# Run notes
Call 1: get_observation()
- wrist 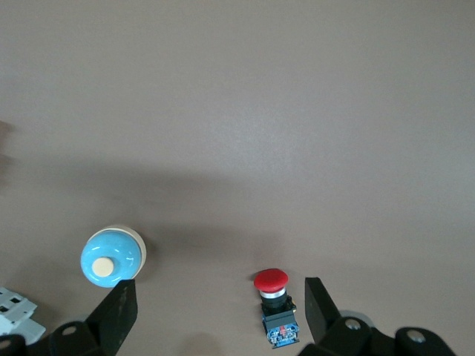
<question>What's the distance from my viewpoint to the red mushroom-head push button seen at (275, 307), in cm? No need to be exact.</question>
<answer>It's about 32 centimeters away.</answer>
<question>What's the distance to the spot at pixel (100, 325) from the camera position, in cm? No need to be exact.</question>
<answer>Depth: 11 centimeters.</answer>
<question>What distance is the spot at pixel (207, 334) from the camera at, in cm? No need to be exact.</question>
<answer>Looks like 33 centimeters.</answer>
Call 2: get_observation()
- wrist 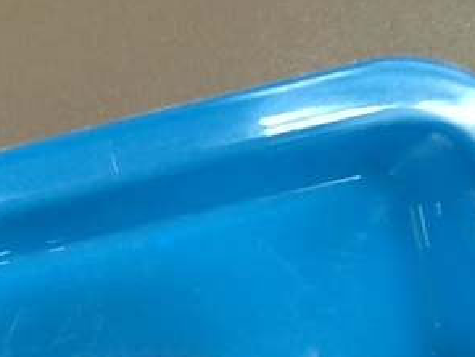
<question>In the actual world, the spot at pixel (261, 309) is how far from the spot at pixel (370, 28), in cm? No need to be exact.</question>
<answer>8 centimeters or so.</answer>
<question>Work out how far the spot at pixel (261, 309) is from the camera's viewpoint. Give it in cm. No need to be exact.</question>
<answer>Close to 17 centimeters.</answer>
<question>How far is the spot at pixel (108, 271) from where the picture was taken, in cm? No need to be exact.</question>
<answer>That's 17 centimeters.</answer>
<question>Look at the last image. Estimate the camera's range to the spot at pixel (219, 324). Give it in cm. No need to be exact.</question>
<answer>Around 17 centimeters.</answer>
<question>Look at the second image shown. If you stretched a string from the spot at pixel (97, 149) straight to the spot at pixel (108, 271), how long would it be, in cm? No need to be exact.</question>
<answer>Straight line: 4 centimeters.</answer>
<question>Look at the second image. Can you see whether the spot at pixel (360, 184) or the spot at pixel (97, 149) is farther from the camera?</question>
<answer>That's the spot at pixel (360, 184).</answer>
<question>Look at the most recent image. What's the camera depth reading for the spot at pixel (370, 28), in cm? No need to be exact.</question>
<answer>Roughly 18 centimeters.</answer>
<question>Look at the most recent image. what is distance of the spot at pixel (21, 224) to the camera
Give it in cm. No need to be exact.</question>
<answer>The spot at pixel (21, 224) sits about 15 centimeters away.</answer>
